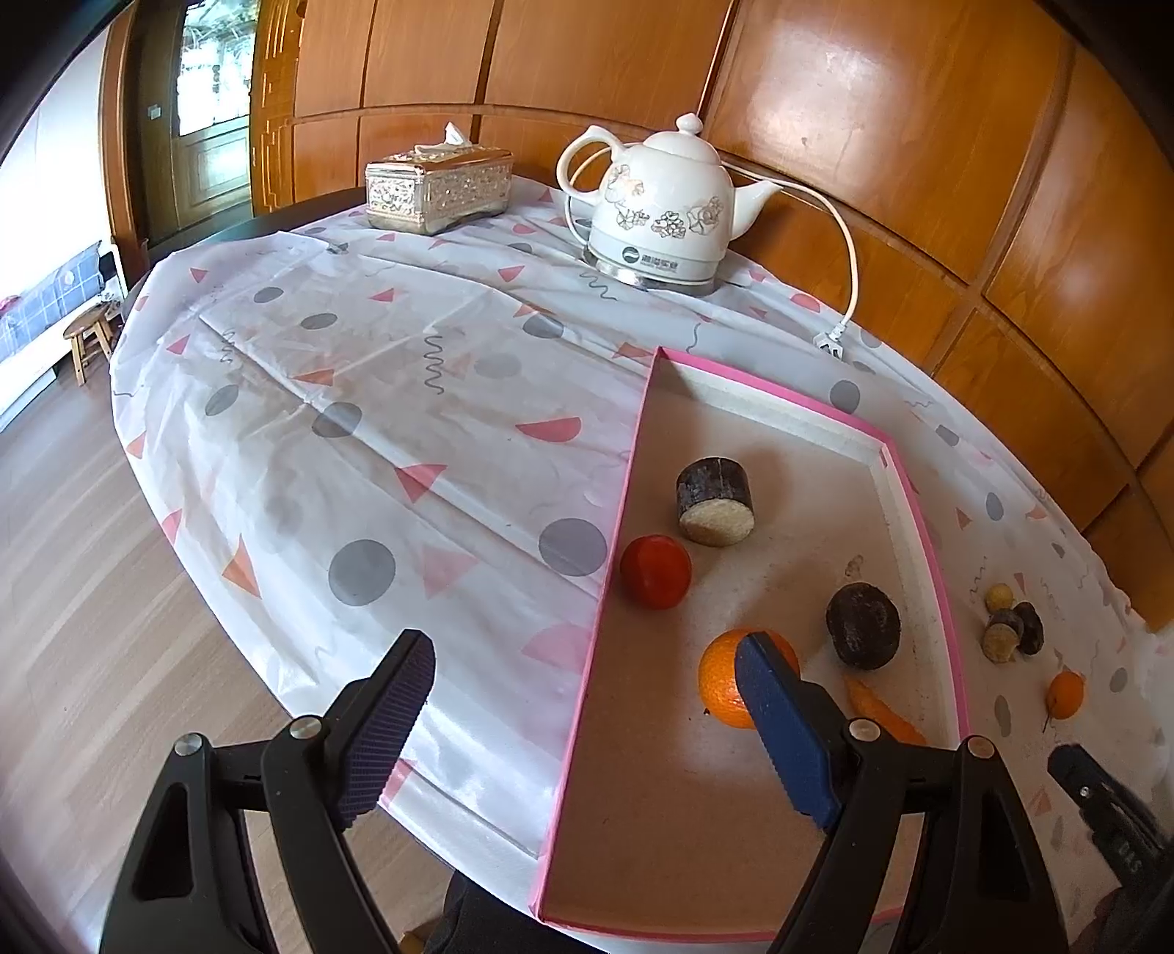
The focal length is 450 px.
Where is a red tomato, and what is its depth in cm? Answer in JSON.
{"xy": [654, 564], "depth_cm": 17.2}
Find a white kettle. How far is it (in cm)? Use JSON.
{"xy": [670, 210], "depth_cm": 34.7}
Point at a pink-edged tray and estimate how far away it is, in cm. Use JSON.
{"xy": [674, 836], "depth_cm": 12.6}
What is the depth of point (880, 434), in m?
0.272
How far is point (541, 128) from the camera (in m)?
0.485
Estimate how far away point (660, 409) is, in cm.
27.0
